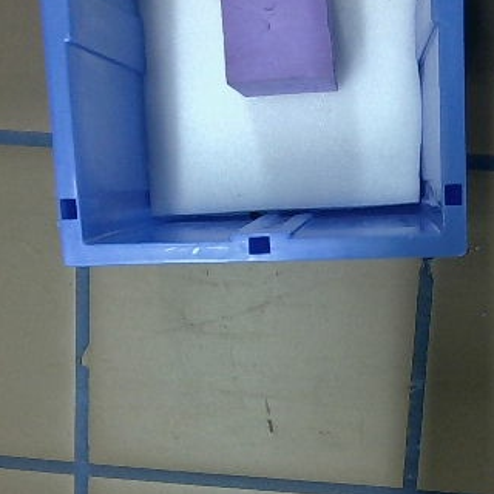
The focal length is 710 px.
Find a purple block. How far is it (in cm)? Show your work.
Position in the image: (274, 5)
Edges: (224, 34), (328, 25)
Apparent size = √((328 − 224)² + (34 − 25)²) = 104 px
Real size ≈ 5.7 cm
Distance from the camera = focal length × real size ÷ apparent size = 710 × 5.7 ÷ 104 = 38.9 cm
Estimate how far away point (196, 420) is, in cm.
52.3
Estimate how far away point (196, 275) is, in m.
0.506
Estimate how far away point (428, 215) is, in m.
0.414
